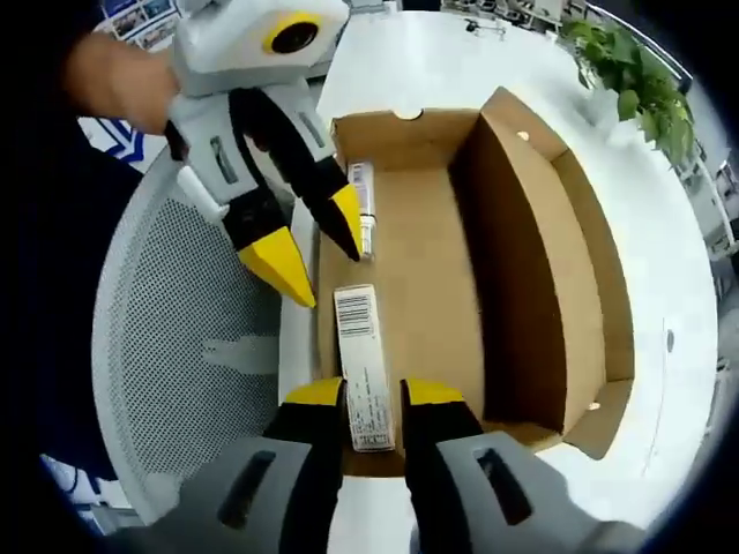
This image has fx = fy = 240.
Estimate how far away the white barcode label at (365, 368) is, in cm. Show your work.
Physical span ≈ 2.8 cm
Endpoints: (342, 372), (385, 366)
Span in pixels = √((385 − 342)² + (372 − 366)²) = 43 px
Distance from the camera = focal length × physical span / span in pixels = 240 × 2.8 / 43 = 15.6 cm
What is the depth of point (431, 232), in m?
0.244
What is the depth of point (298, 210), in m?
0.274
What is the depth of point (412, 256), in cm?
23.7
